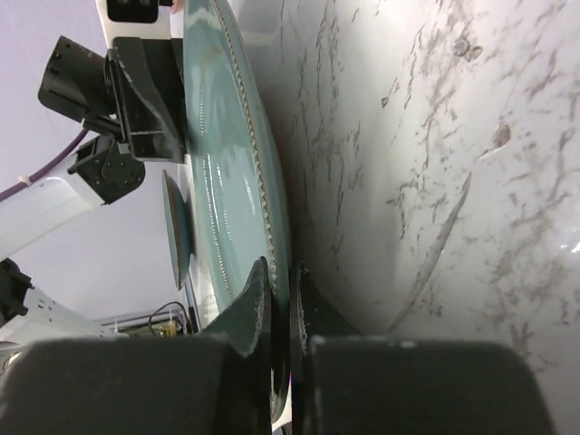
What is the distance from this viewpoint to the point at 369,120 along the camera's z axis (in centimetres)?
10.3

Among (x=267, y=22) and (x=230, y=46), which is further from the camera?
(x=267, y=22)

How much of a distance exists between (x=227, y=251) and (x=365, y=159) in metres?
0.156

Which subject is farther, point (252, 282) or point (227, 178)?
point (227, 178)

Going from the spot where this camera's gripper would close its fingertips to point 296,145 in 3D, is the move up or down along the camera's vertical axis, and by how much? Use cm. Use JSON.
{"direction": "up", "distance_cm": 5.2}

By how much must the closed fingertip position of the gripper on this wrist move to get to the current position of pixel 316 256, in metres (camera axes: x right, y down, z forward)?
(0.014, -0.005, -0.001)

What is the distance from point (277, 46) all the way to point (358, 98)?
7.2cm

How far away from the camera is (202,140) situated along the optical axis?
24.8 centimetres

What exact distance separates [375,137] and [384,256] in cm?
3.4

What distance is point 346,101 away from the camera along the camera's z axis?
0.113 meters

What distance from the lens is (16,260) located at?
754 mm

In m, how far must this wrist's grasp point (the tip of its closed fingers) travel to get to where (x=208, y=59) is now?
0.127

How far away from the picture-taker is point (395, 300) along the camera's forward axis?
101 millimetres

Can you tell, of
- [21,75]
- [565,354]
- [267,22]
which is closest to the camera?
[565,354]

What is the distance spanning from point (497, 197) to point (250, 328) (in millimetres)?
58

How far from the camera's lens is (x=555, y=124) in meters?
0.057

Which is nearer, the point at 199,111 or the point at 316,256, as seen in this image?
the point at 316,256

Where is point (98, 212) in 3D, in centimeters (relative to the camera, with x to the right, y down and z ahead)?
(-40.6, -1.2, 75.2)

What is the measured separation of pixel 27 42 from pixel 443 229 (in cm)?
68.1

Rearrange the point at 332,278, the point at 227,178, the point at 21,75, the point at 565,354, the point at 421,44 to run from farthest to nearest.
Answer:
the point at 21,75
the point at 227,178
the point at 332,278
the point at 421,44
the point at 565,354

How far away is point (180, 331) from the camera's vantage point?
3.333 feet

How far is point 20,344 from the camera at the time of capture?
0.475 m

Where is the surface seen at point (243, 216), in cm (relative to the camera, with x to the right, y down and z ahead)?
(-2.6, -0.1, 20.7)

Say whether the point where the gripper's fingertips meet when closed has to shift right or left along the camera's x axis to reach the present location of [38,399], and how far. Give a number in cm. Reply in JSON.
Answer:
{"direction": "left", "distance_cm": 2.0}

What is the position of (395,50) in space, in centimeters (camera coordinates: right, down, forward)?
(2.7, -4.3, 9.0)

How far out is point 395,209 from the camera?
9.7 centimetres
